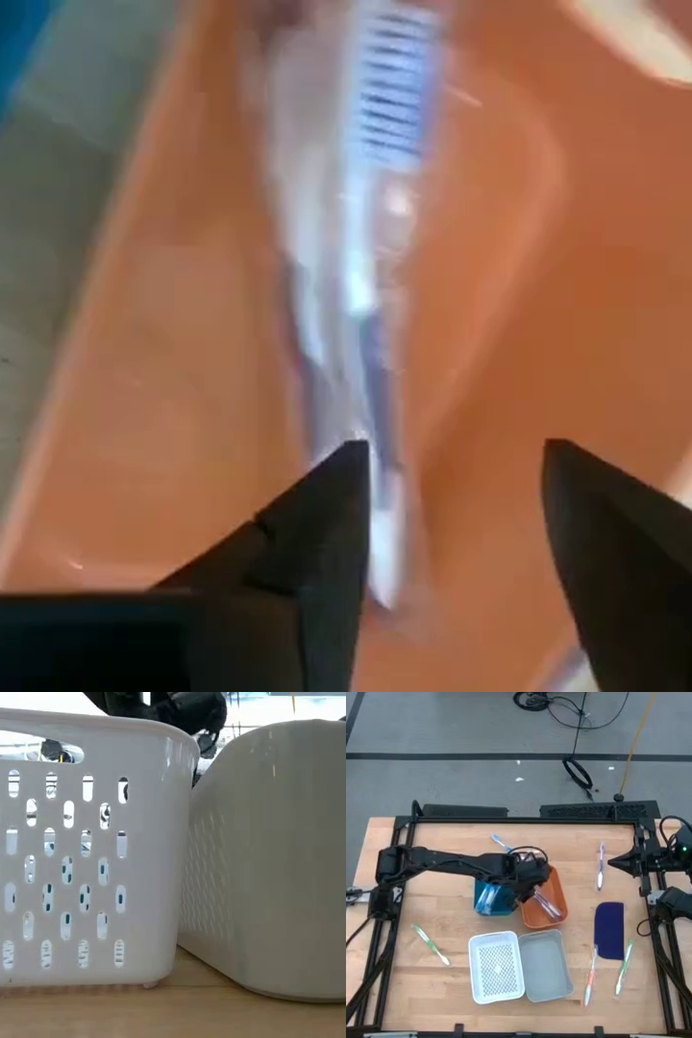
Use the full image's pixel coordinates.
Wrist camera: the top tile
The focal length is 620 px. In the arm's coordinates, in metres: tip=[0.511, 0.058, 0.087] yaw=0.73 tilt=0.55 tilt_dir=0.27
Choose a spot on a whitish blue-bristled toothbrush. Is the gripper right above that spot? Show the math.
Whitish blue-bristled toothbrush: at (362, 289)
Going straight down, the gripper lands at: (350, 346)
Error right in the image ≈ 0.003 m
Error up in the image ≈ 0.014 m
Image right, in the arm's axes = (cos(yaw), sin(yaw)) = (cos(0.73), sin(0.73)) = (0.745, 0.667)
Image up, in the arm's axes = (-sin(yaw), cos(yaw)) = (-0.667, 0.745)
Move = error right * image right + error up * image up = 0.003 * (0.745, 0.667) + 0.014 * (-0.667, 0.745) = (-0.007, 0.012) m
Goal = tip + move = (0.511, 0.058) + (-0.007, 0.012) = (0.504, 0.070) m
Length of the move = sqrt((-0.007)^2 + 0.012^2) = 0.014 m
Lined up (within 0.02 m)? 0.014 < 0.02, so yes
